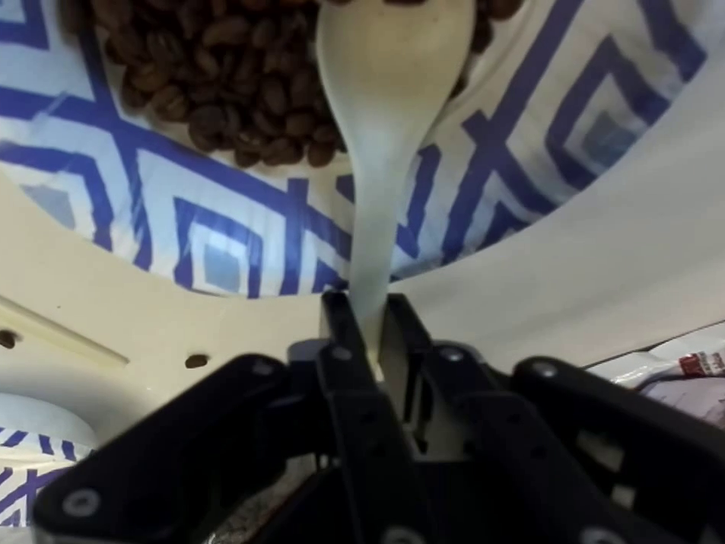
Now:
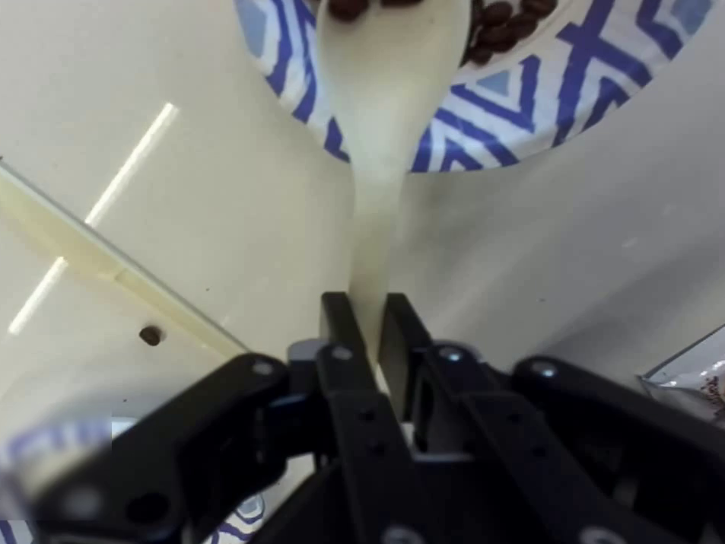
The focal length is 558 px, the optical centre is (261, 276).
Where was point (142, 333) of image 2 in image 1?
out of view
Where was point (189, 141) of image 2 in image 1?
[4, 185]
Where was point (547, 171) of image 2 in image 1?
hidden
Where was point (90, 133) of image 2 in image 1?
out of view
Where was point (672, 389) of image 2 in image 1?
hidden
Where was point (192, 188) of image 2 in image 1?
[19, 226]
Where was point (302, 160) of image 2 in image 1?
hidden
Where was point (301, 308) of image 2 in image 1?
[164, 325]
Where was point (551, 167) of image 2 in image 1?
hidden
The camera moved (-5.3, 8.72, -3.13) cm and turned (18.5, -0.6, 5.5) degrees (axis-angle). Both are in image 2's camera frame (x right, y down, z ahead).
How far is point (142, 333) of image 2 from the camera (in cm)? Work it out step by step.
In image 1: out of view, so can't triangulate
Depth by eye ≈ 25.3 cm
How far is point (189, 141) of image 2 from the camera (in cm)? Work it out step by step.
In image 1: (4, 185)
Lens distortion: small
With the camera's turn undone = (4, 185) rotated by (-18.5, 0.6, -5.5) degrees = (10, 392)
Disparity in y = 392 − 141 = 251 px
Pixels from centre = 392 − 276 = 116 px
Depth = (focal length × move down − pixels from centre × move ahead) / disparity = (558 × 8.72 − 116 × (-3.13)) / 251 = (4865.76 − (-363.08)) / 251 = 5228.84 / 251 = 20.8 cm
